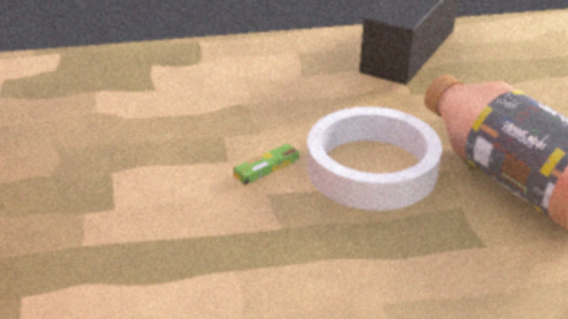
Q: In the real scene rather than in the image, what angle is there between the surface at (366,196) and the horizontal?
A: 90 deg
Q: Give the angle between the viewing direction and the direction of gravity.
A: 54 deg
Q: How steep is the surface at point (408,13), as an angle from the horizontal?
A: 0 deg
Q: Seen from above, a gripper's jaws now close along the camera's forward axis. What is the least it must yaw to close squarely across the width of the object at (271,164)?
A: 39 deg
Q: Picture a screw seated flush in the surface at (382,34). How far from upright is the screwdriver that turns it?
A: 90 deg
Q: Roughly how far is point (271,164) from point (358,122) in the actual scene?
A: 3.1 inches
